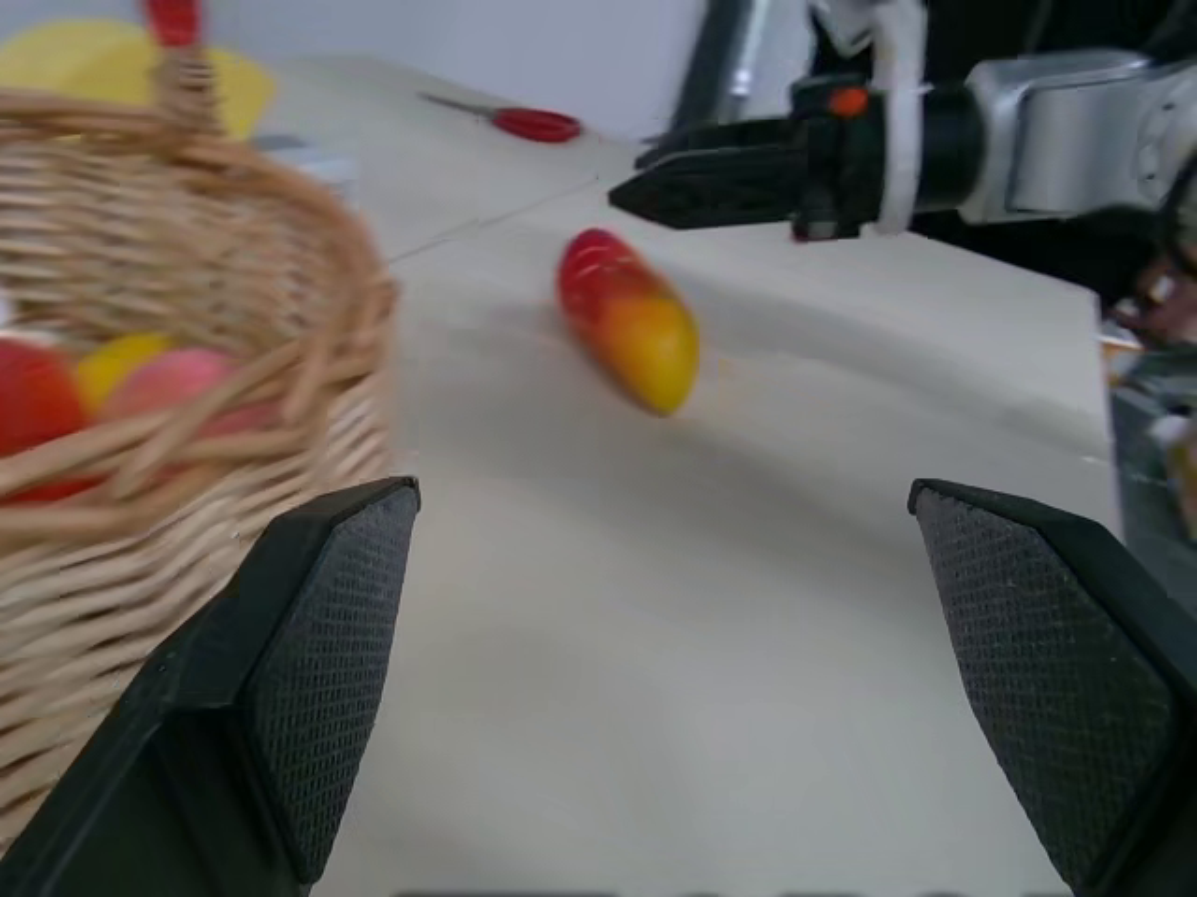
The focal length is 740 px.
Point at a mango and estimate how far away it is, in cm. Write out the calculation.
Position in the image: (631, 316)
Opposite edges: (591, 358), (666, 283)
Apparent span = sqrt((666 - 591)^2 + (358 - 283)^2) = 106 px
Real span ≈ 4.9 cm
Distance = focal length * real span / apparent span = 740 * 4.9 / 106 = 34.2 cm
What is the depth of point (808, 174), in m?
0.269
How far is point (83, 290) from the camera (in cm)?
24.3
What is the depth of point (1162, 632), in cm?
6.2
